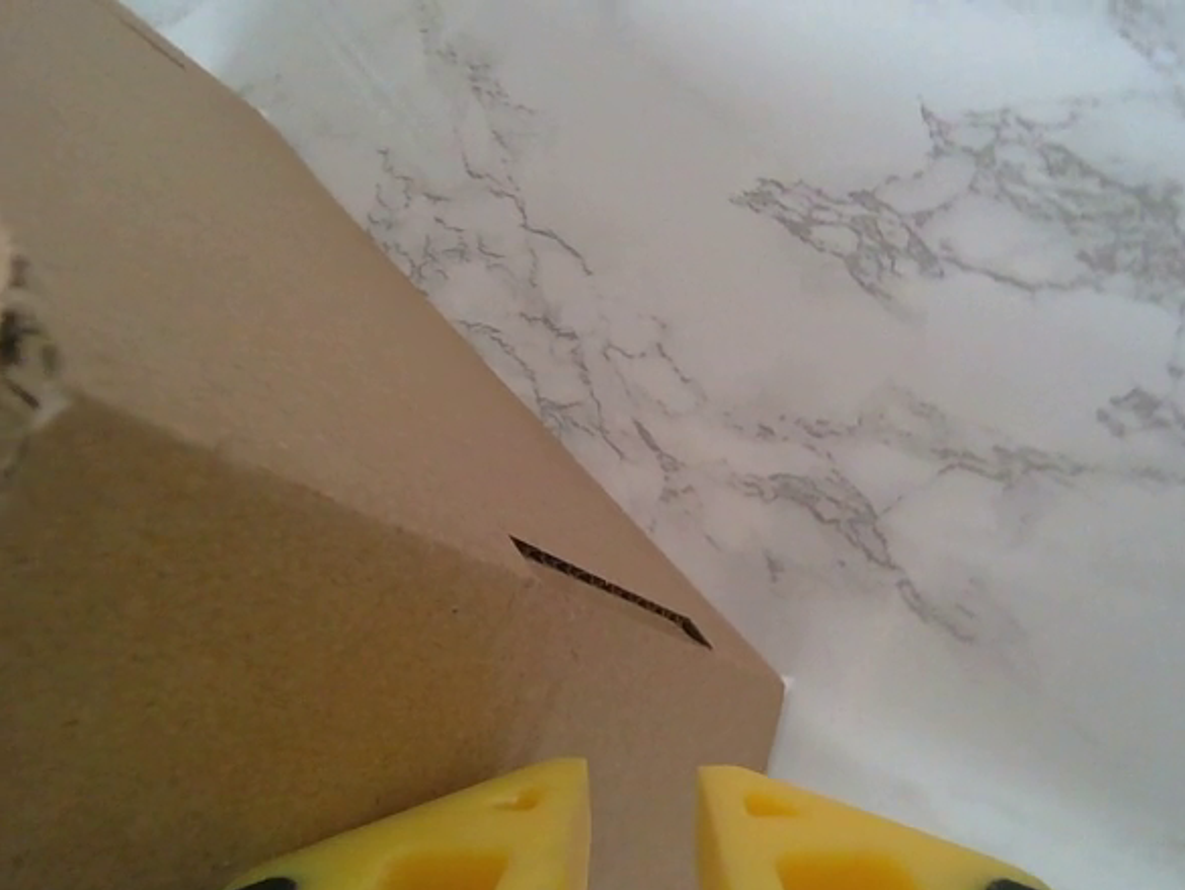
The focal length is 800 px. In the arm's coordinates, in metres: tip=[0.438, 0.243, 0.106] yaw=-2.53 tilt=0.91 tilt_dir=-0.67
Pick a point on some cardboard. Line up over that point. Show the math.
Cardboard: pixel (310, 588)
Spot straight below the gripper: (791, 826)
Offset right in the image ≈ -0.012 m
Offset up in the image ≈ 0.014 m
Image right, in the arm's axes = (cos(yaw), sin(yaw)) = (cos(-2.53), sin(-2.53)) = (-0.819, -0.574)
Image up, in the arm's axes = (-sin(yaw), cos(yaw)) = (0.574, -0.819)
Move = offset right * image right + offset up * image up = -0.012 * (-0.819, -0.574) + 0.014 * (0.574, -0.819) = (0.018, -0.005) m
New position = tip + move = (0.438, 0.243) + (0.018, -0.005) = (0.456, 0.238) m
Length of the move = sqrt(0.018^2 + (-0.005)^2) = 0.019 m
Lined up to begin with (within 0.02 m)? 0.019 < 0.02, so yes
